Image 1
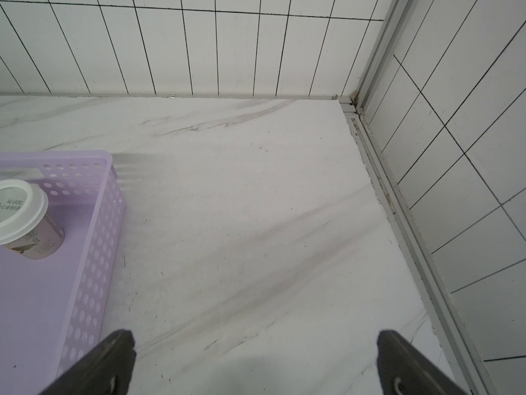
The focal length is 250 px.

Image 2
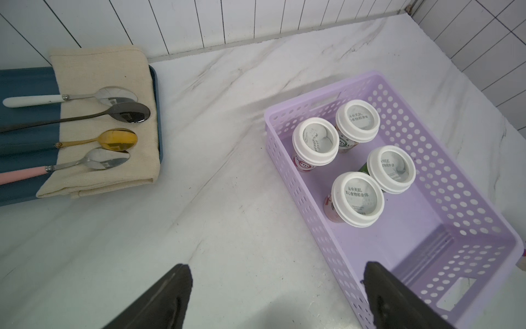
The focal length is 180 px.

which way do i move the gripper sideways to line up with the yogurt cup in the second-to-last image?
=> left
